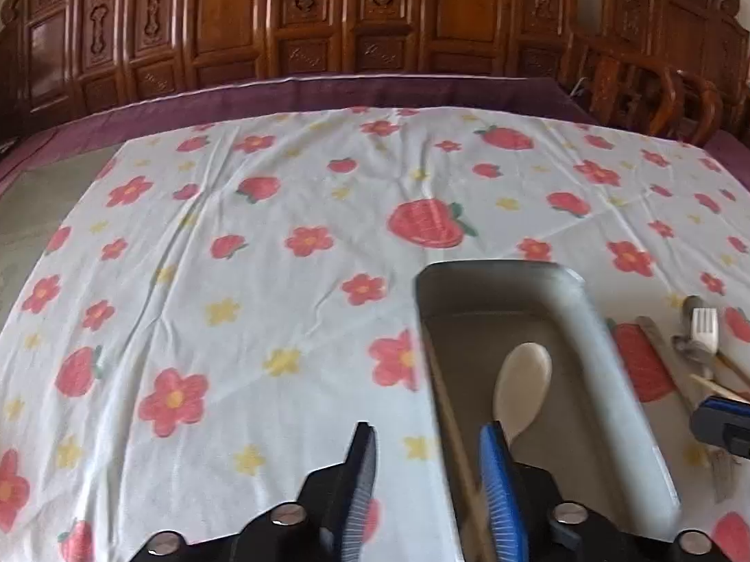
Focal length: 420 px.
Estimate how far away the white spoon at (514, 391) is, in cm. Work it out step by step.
Physical span ≈ 3.4 cm
Endpoints: (495, 385), (544, 401)
Span in the image = √((544 − 495)² + (401 − 385)²) = 52 px
Depth = focal length × physical span / span in the image = 420 × 3.4 / 52 = 27.5 cm
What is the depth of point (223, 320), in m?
0.30
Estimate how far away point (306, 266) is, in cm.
34.6
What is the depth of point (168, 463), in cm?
22.3
